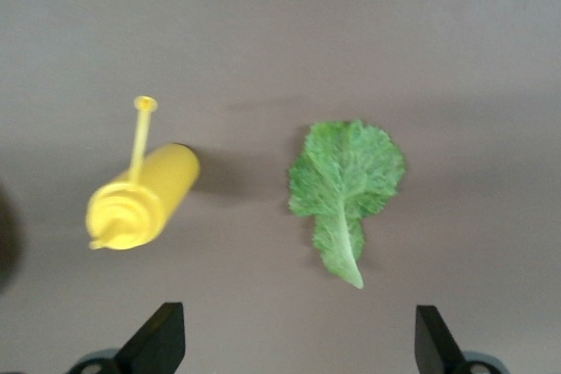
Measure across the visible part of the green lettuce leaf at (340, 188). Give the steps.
True span ≈ 13.7 cm
Edges: (318, 248), (364, 124)
Span in pixels = √((364 - 318)² + (248 - 124)²) = 132 px
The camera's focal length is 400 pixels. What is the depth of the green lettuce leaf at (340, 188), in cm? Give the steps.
Distance from the camera = focal length × true span / span in pixels = 400 × 13.7 / 132 = 41.5 cm
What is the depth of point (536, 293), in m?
0.486
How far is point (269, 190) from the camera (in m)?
0.415
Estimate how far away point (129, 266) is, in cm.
42.1
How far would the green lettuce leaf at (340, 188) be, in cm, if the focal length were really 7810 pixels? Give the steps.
Distance from the camera = focal length × true span / span in pixels = 7810 × 13.7 / 132 = 810.6 cm
